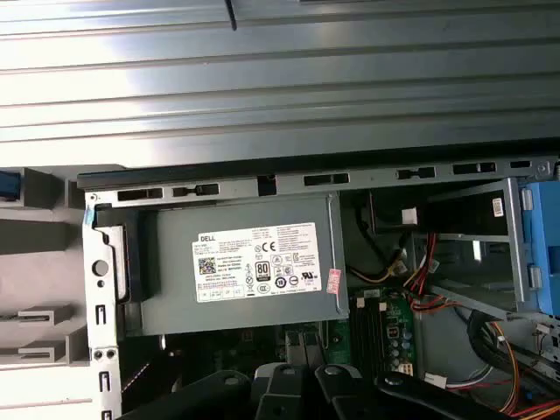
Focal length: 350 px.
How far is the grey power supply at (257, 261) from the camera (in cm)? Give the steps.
Physical size ≈ 12.0 cm
Opposite edges: (148, 271), (342, 255)
Apparent size = √((342 − 148)² + (271 − 255)²) = 195 px
Depth = focal length × physical size / apparent size = 350 × 12.0 / 195 = 21.5 cm
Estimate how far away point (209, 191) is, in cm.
20.6
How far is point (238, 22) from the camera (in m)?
0.384
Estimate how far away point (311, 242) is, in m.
0.215
